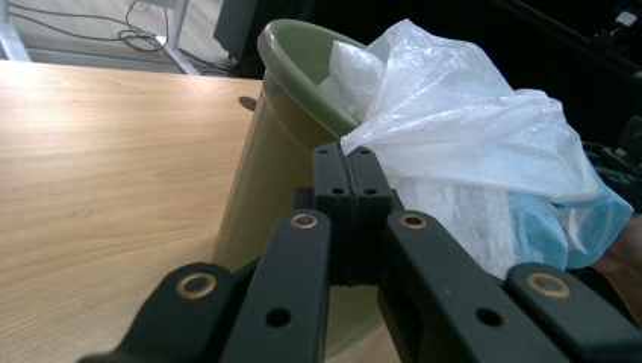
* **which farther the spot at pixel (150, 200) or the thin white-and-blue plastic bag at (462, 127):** The spot at pixel (150, 200)
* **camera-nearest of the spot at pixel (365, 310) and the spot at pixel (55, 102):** The spot at pixel (365, 310)
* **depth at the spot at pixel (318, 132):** 0.15 m
